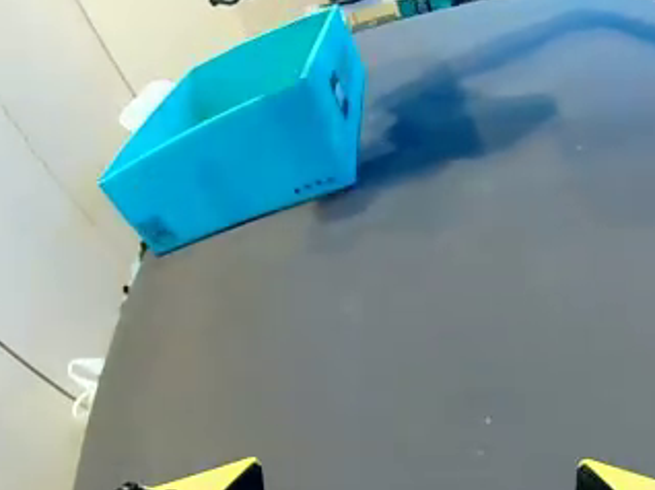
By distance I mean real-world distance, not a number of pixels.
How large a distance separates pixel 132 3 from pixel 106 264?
4.881ft

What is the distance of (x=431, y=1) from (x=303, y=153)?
4.984ft

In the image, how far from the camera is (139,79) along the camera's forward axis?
2.29 m

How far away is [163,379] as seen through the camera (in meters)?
0.41

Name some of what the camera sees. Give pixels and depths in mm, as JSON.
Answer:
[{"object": "box", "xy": [244, 138], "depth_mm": 452}]

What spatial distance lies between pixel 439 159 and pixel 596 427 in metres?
0.33

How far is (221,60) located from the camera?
74.9 centimetres

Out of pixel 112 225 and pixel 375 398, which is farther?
pixel 112 225

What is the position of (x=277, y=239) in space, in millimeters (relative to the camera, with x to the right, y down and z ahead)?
(-56, -6, 482)

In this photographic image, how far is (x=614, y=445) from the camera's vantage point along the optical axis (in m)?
0.20

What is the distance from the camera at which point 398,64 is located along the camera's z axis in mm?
718

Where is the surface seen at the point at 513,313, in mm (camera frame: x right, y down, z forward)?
(134, 49, 292)

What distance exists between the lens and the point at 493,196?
1.269ft

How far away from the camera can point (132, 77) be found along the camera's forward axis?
2.26 meters

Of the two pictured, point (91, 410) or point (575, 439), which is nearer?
point (575, 439)

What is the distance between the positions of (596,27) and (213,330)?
0.76m

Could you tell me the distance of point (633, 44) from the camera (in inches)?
20.26

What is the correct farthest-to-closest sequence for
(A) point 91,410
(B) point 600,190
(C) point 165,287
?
(C) point 165,287 > (A) point 91,410 > (B) point 600,190
